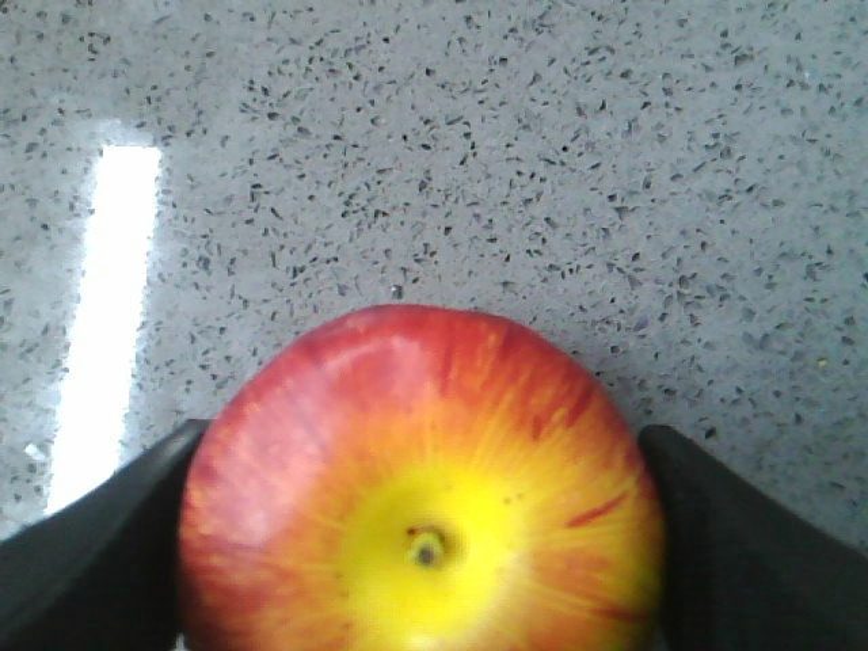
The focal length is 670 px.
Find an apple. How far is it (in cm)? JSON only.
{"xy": [423, 482], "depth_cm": 9.0}
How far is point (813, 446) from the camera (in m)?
0.151
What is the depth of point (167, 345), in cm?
15.5
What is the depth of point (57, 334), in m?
0.155
